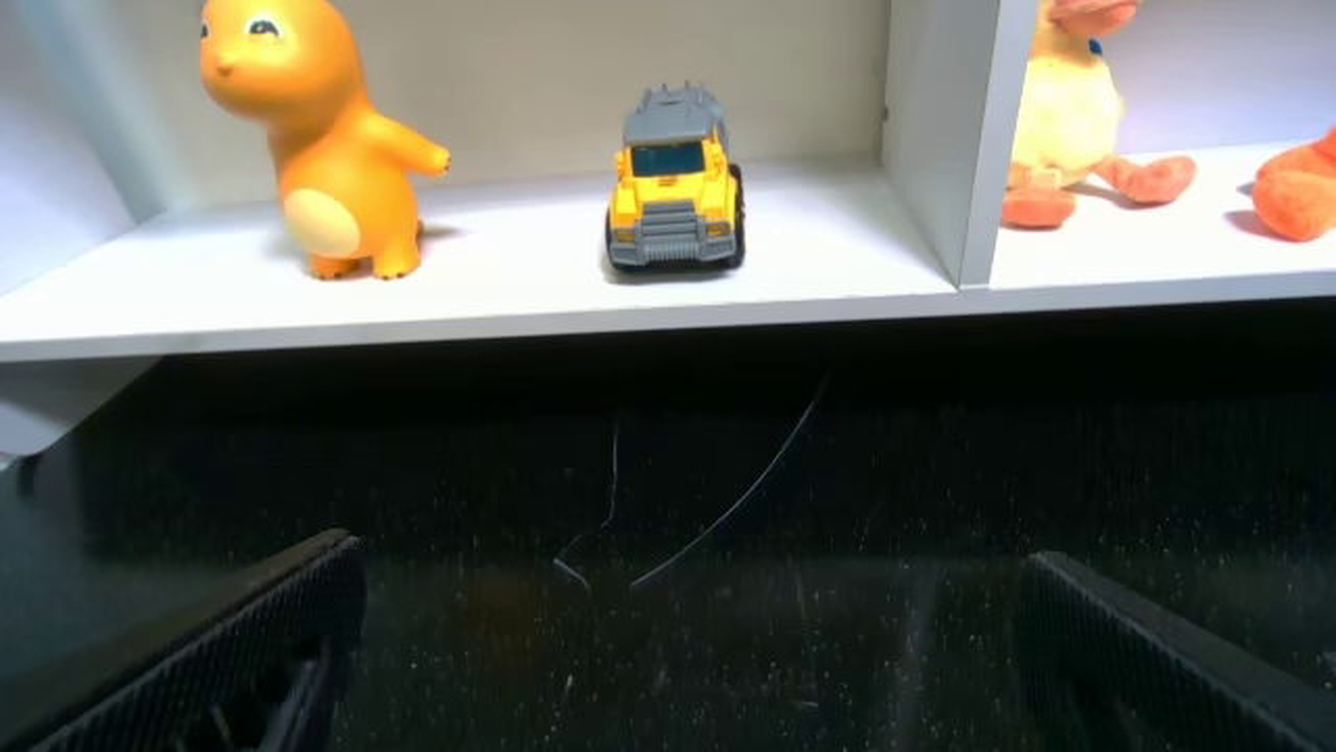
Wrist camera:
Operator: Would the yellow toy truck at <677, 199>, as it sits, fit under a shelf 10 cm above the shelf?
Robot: Yes
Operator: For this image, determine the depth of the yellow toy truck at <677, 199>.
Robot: 29.4 cm
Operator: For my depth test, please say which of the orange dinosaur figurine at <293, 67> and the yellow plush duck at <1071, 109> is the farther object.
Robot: The yellow plush duck
